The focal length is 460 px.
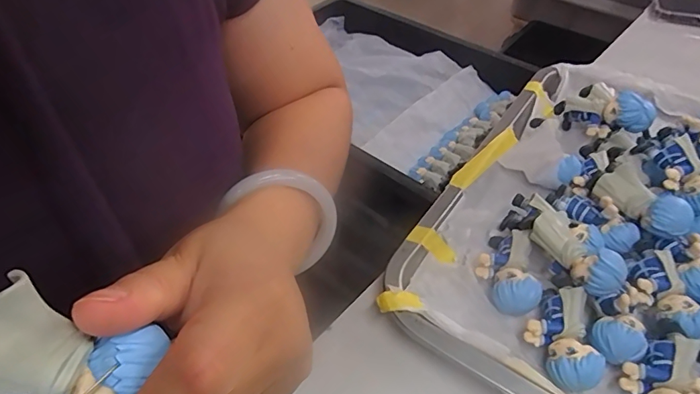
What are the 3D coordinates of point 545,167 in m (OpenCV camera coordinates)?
(0.149, -0.023, 0.362)

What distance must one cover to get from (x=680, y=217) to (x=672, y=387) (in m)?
0.110

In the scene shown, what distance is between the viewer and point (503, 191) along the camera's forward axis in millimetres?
368

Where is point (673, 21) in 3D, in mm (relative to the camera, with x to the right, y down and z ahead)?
(397, -216, 593)

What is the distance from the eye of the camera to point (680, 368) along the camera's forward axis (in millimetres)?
244

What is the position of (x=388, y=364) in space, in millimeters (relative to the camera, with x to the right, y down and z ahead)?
(22, 98, 269)

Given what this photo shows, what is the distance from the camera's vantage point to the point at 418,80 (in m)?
0.886

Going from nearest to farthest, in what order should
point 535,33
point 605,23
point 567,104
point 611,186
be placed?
point 611,186
point 567,104
point 605,23
point 535,33

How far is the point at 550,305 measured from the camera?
27.6 centimetres

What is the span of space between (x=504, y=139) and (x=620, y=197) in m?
0.098

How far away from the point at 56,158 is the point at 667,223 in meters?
0.331

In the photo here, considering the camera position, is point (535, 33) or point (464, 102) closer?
point (464, 102)

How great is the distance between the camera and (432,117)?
0.804m

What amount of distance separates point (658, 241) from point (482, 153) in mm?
131

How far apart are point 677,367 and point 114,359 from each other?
26.7cm

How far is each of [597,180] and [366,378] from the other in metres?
0.207

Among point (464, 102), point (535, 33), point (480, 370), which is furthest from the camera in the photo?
point (535, 33)

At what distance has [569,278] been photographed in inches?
11.02

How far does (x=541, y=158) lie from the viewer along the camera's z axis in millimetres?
364

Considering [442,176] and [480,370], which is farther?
[442,176]

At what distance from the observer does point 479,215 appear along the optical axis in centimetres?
32.7

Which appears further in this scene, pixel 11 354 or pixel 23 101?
pixel 23 101

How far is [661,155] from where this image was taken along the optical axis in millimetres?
342
